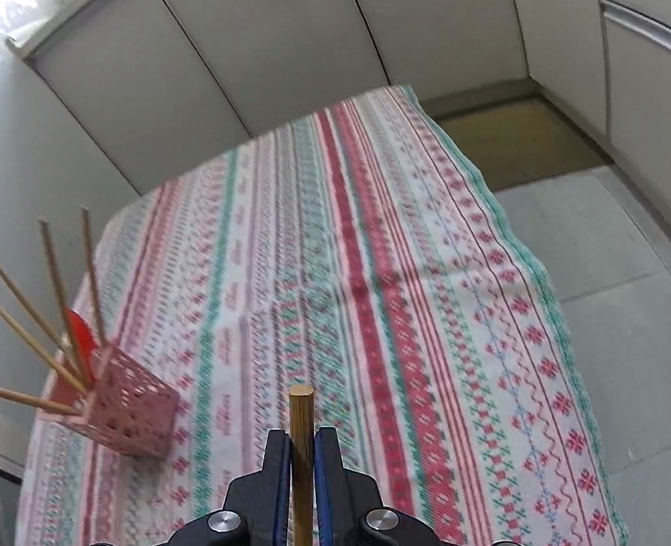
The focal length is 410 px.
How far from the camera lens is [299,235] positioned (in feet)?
1.502

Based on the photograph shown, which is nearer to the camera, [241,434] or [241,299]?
[241,434]

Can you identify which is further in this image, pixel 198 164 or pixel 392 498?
pixel 198 164

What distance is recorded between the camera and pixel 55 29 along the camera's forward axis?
0.729 m

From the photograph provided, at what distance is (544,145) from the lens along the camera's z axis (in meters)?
0.906

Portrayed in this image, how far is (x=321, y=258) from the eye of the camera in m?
0.419

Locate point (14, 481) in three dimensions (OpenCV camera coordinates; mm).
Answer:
(-466, 285, 399)

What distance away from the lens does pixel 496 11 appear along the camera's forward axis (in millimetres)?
858

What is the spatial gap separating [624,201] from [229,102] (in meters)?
0.978

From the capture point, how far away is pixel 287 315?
0.376 metres

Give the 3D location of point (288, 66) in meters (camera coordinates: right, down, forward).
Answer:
(-0.109, -0.534, 0.953)

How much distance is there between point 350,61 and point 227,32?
0.314m

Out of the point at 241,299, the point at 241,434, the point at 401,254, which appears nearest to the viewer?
the point at 241,434

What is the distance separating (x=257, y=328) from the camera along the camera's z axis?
37.9 centimetres

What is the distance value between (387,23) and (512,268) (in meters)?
0.847

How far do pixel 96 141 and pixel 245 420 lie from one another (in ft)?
3.467

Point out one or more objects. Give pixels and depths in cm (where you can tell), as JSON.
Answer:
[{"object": "grey floor", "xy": [667, 368]}, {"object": "striped cloth", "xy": [368, 282], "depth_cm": 36.2}]

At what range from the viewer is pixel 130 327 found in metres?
0.470
